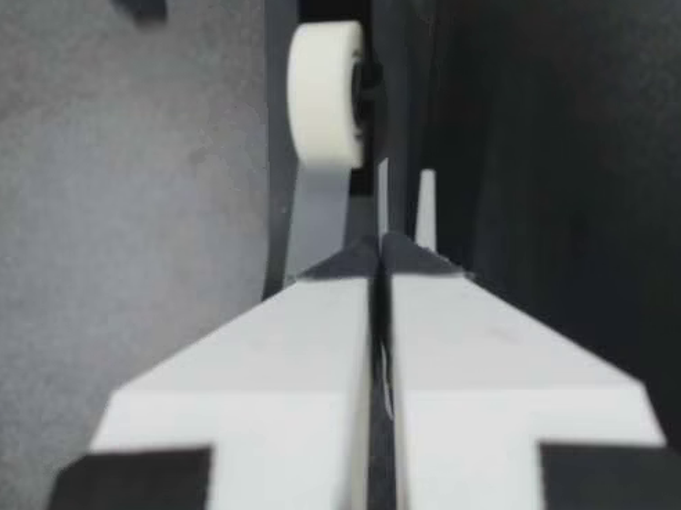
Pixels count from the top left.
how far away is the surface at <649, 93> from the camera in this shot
34.6 centimeters

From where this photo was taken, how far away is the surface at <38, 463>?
38.1 centimeters

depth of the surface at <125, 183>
39.6 centimeters

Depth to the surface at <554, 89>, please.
35.6 centimeters

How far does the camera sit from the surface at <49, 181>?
40.6 centimeters

